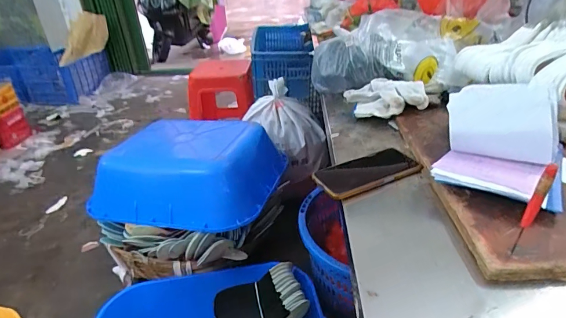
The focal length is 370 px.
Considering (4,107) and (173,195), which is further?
(4,107)

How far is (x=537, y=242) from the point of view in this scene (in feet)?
1.34

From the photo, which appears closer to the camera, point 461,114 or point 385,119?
point 461,114

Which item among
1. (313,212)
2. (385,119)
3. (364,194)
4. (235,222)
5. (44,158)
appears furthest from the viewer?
(44,158)

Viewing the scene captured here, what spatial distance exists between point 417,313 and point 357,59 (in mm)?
600

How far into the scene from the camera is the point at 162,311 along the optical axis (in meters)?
1.11

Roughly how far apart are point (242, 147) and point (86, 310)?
81.3cm

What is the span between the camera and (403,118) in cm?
71.1

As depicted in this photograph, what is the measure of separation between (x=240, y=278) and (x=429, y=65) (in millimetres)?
793

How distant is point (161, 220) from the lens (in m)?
1.06

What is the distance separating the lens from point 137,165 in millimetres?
1084

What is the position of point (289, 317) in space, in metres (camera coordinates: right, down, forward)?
(0.015, 0.392, 0.909)

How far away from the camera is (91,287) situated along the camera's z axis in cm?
135.2

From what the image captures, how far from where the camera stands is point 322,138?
147.2cm

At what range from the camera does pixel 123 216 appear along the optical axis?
1099 millimetres

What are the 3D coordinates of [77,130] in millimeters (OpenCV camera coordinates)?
(-1363, -187, 2443)

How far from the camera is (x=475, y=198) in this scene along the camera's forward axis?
1.590ft

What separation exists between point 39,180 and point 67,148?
33.2cm

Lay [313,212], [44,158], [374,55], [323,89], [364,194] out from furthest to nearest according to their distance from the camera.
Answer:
[44,158] > [313,212] > [323,89] > [374,55] > [364,194]

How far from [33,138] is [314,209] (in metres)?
2.00

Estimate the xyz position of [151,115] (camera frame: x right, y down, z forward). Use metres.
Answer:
(-0.989, -0.324, 2.760)

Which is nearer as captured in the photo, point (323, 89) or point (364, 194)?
point (364, 194)

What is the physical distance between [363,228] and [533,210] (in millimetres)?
191
